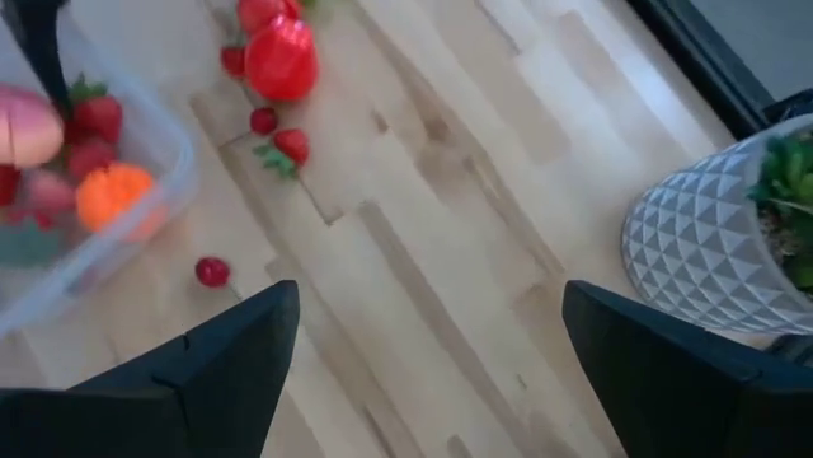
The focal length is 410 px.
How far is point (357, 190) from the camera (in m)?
0.34
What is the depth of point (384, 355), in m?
0.31
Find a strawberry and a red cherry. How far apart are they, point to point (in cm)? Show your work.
Strawberry: at (292, 141), depth: about 31.3 cm
Red cherry: at (212, 271), depth: about 29.6 cm
Gap across the image: about 11.0 cm
Depth gap = 31.3 - 29.6 = 1.7 cm
Straight-line distance = sqrt(gap across the image^2 + depth gap^2) = sqrt(11.0^2 + 1.7^2) = 11.1 cm
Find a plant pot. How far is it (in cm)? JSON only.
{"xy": [704, 272], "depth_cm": 26.1}
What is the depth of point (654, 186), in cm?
33.6
